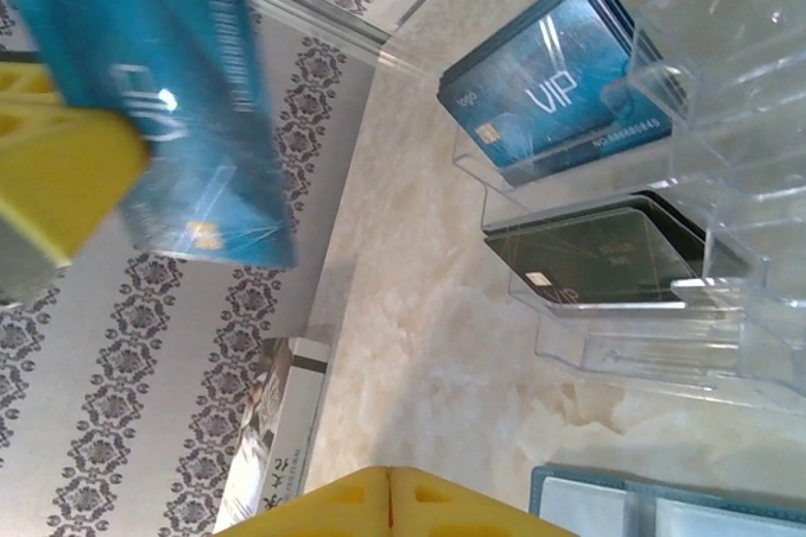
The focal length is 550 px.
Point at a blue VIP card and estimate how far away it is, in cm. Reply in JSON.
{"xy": [543, 95], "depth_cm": 19.5}
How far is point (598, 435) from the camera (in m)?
0.252
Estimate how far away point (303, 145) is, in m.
0.799
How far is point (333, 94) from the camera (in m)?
0.819
